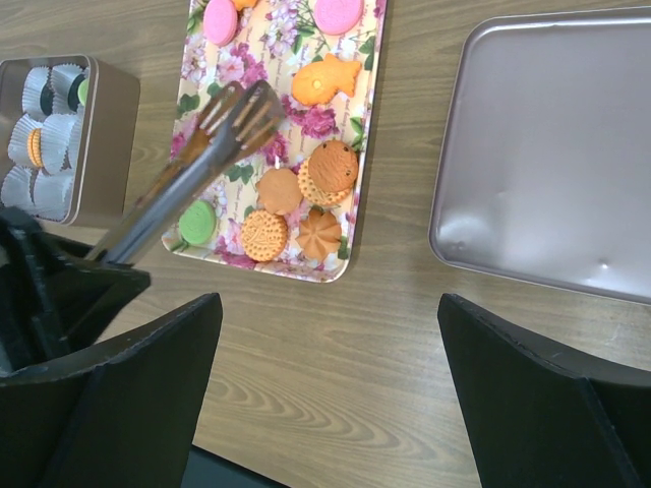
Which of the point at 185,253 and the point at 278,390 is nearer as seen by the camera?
the point at 278,390

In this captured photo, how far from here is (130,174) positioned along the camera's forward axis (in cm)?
45.5

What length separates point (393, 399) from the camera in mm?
323

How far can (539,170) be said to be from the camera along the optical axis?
0.902ft

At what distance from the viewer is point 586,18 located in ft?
0.863

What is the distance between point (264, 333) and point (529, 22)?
12.93 inches

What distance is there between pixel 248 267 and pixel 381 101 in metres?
0.186

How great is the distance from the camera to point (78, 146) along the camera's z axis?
40.8 cm

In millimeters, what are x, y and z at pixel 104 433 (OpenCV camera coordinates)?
(-43, 36, 75)

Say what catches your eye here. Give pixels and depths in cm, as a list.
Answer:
- grey lid (554, 153): 27.1 cm
- tin (102, 132): 42.3 cm

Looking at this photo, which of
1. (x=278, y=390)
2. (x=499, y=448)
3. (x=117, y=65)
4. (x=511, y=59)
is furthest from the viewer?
(x=117, y=65)

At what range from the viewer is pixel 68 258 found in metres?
0.215

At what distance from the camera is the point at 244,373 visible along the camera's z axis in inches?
15.18

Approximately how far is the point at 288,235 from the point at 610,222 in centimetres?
24.3

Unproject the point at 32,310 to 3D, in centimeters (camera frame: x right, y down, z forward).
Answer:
(-15.4, 3.2, 20.2)

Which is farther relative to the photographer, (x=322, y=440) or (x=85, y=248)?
(x=322, y=440)

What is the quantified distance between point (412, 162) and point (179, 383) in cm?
25.6

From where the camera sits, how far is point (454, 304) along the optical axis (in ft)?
0.434
